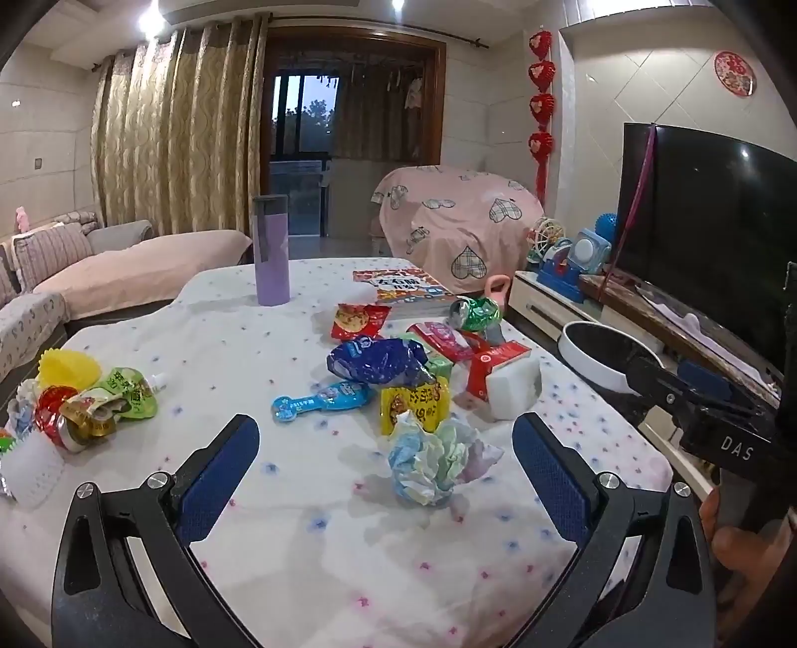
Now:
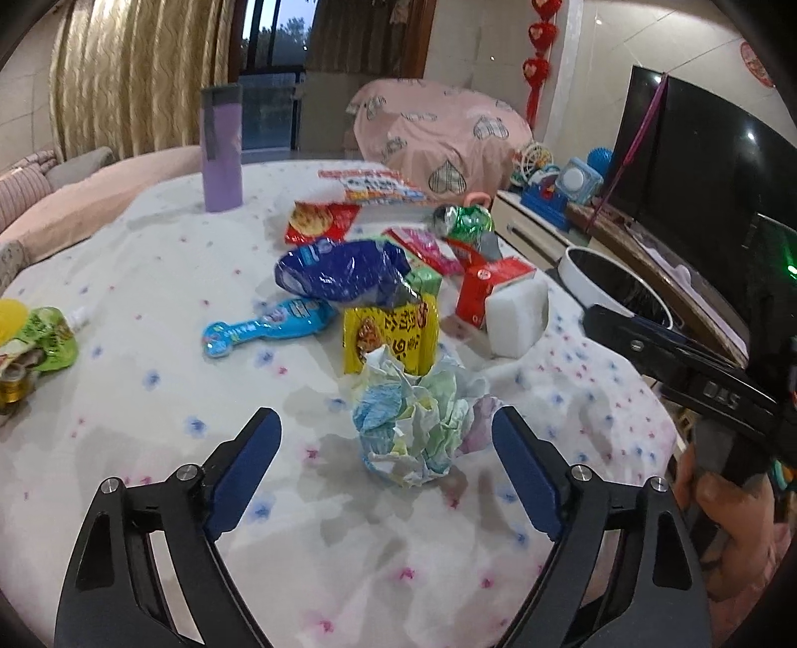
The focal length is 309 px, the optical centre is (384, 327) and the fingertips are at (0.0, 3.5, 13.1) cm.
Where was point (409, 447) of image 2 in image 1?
[425, 472]
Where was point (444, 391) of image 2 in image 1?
[448, 438]
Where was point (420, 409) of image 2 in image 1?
[431, 447]
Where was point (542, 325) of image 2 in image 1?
[535, 394]
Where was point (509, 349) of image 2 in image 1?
[506, 414]
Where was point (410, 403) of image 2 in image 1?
[425, 444]
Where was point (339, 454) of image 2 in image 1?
[378, 487]
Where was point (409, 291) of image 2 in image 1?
[427, 375]
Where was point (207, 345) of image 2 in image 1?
[276, 413]
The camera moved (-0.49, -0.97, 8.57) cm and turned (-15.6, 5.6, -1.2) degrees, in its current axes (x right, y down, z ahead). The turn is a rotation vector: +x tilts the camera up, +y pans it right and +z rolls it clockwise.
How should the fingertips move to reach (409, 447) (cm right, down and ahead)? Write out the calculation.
Same point in image 1: (425, 472)
Lens distortion: too large to triangulate
Depth by eye ≈ 12.7 cm
Right of the camera ≈ 1.1 cm
Down from the camera ≈ 5.2 cm
Offset = (right, down, depth) − fingertips = (1.1, 5.2, 12.7) − (0.0, 3.5, 13.1) = (1.1, 1.7, -0.4) cm
Between the fingers? maybe
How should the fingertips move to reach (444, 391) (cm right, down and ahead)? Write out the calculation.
Same point in image 1: (448, 438)
Lens distortion: too large to triangulate
Depth by eye ≈ 14.3 cm
Right of the camera = (x − centre x) × depth ÷ focal length = (444 − 384) × 14.3 ÷ 309 = 2.8 cm
Down from the camera = (y − centre y) × depth ÷ focal length = (391 − 327) × 14.3 ÷ 309 = 3.0 cm
Offset = (right, down, depth) − fingertips = (2.8, 3.0, 14.3) − (0.0, 3.5, 13.1) = (2.8, -0.5, 1.2) cm
Between the fingers? maybe
